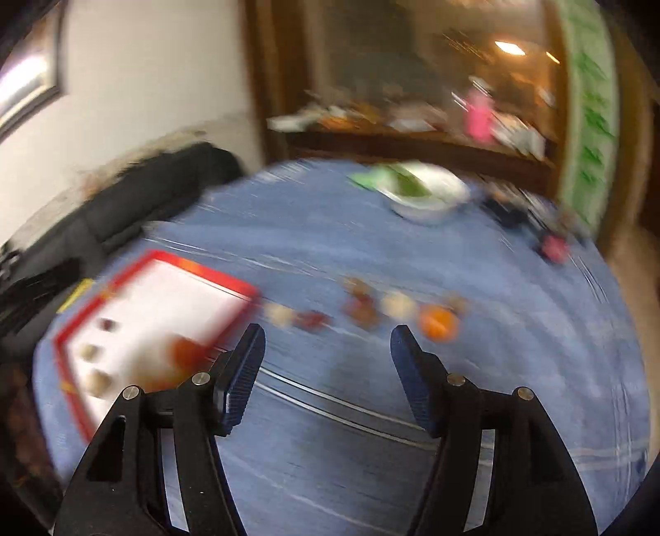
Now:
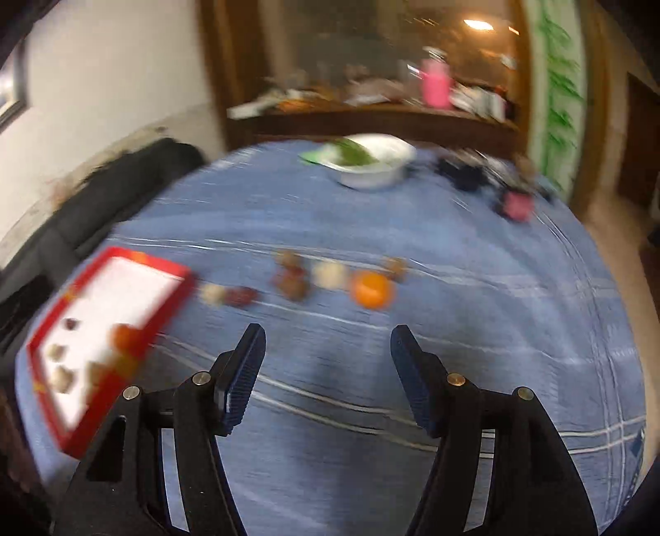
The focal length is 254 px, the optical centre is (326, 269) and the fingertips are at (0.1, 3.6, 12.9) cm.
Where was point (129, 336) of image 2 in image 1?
[182, 347]
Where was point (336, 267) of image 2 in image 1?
[405, 299]
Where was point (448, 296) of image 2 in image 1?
[498, 330]
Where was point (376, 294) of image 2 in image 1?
[442, 329]
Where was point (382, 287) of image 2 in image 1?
[448, 322]
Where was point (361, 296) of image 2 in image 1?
[429, 329]
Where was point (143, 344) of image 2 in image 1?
[198, 357]
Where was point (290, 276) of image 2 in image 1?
[359, 304]
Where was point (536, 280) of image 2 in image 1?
[568, 319]
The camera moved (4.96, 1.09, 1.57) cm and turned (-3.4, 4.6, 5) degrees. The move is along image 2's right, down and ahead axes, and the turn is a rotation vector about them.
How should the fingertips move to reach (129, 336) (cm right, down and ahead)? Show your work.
Match in image 1: (182, 347)
Lens distortion: too large to triangulate
Depth ~ 18.5 cm
Right of the camera ~ -19.1 cm
Down from the camera ~ 6.5 cm
From the fingertips = (right, down, depth) - fingertips = (-19.1, 6.5, 18.5) - (0.1, 3.6, 12.9) = (-19.2, 2.9, 5.6) cm
Between the fingers? no
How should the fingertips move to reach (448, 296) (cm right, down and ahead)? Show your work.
Match in image 1: (498, 330)
Lens distortion: too large to triangulate
Depth ~ 20.8 cm
Right of the camera ~ 11.0 cm
Down from the camera ~ 2.4 cm
From the fingertips = (right, down, depth) - fingertips = (11.0, 2.4, 20.8) - (0.1, 3.6, 12.9) = (10.9, -1.2, 7.9) cm
Between the fingers? no
